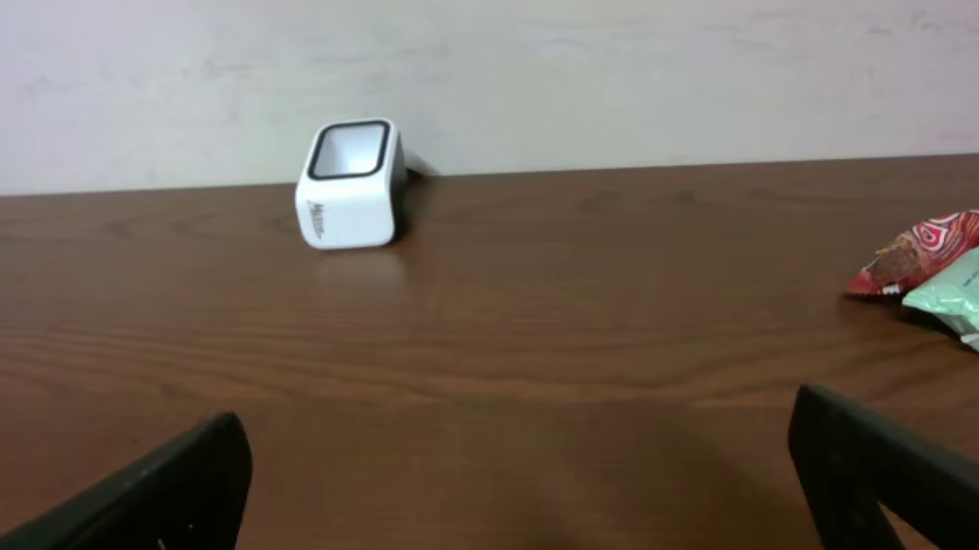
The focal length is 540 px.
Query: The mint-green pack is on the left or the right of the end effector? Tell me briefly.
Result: From what I can see, right.
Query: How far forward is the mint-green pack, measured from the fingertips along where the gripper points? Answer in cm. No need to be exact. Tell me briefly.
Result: That'd be 21 centimeters.
